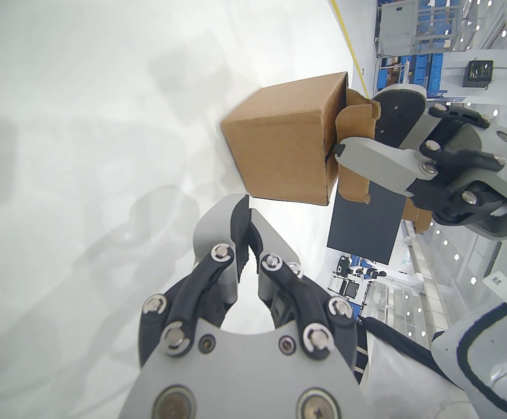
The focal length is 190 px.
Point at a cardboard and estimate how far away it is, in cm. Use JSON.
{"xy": [280, 135], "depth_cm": 13.3}
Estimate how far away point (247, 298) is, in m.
0.24
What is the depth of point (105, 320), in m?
0.11
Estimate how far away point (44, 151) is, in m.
0.07
